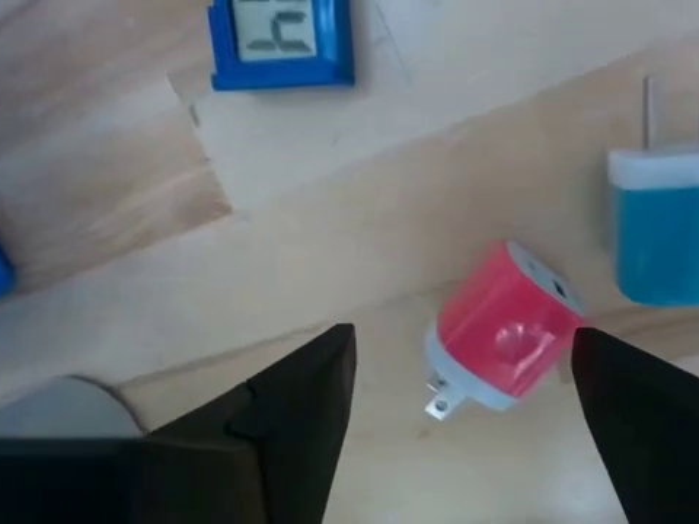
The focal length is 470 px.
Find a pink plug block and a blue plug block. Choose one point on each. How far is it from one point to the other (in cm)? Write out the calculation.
Pink plug block: pixel (506, 338), depth ≈ 11.7 cm
Blue plug block: pixel (683, 219), depth ≈ 10.2 cm
Offset across the image ≈ 4.6 cm
Depth offset = 11.7 - 10.2 = 1.5 cm
Total distance = √(offset across the image² + depth offset²) = √(4.6² + 1.5²) = 4.8 cm
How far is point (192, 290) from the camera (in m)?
0.163
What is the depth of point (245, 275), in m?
0.158
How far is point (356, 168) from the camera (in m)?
0.141
